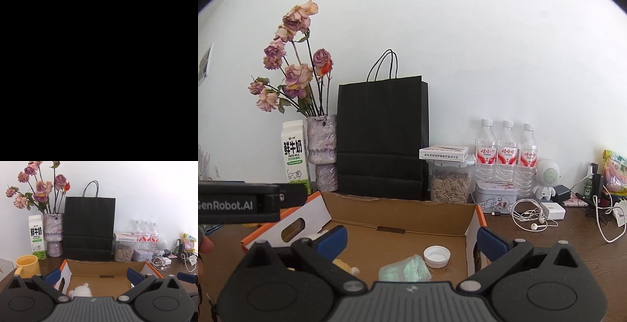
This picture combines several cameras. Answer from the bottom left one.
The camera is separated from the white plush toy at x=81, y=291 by 242 mm.
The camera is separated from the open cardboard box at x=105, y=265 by 385 mm.
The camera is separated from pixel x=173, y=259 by 584 mm.
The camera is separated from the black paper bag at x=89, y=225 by 501 mm.
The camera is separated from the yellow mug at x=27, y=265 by 283 mm.
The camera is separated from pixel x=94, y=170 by 521 mm.
